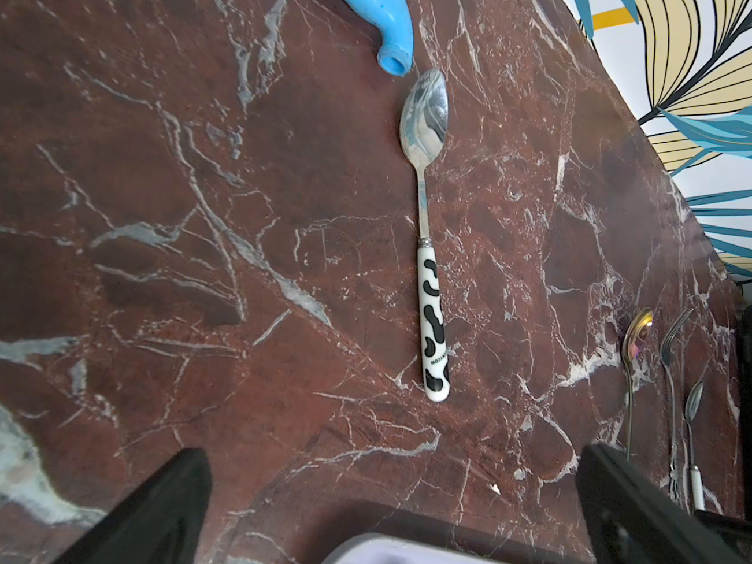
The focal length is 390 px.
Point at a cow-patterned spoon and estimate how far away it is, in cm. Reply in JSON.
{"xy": [422, 133], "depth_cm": 23.1}
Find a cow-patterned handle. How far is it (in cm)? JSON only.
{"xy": [434, 350], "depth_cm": 22.0}
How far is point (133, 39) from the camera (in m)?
0.157
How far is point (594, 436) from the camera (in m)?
0.336
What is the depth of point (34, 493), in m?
0.127
